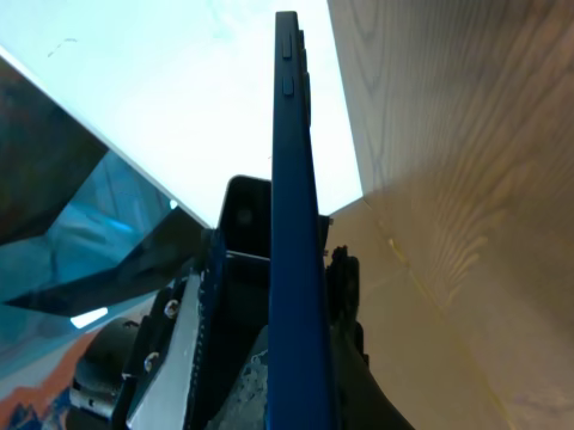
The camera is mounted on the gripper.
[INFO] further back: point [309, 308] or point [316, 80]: Point [316, 80]
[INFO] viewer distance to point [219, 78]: 526 millimetres
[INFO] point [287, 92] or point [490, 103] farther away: Point [490, 103]
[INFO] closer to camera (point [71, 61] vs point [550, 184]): Point [550, 184]
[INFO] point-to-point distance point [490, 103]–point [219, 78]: 356 millimetres
